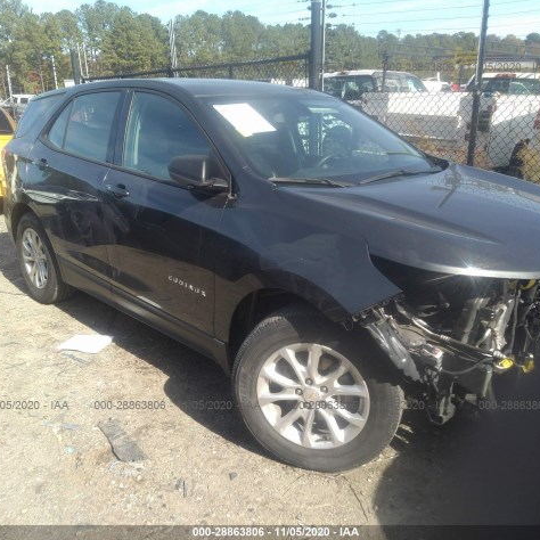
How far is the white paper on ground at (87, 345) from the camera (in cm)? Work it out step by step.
Opposite edges: (60, 344), (110, 344)
Real span: about 35.7 cm
Span in pixels = 110 - 60 = 50 px
Focal length: about 540 px
Distance = focal length * real span / span in pixels = 540 * 35.7 / 50 = 385.6 cm
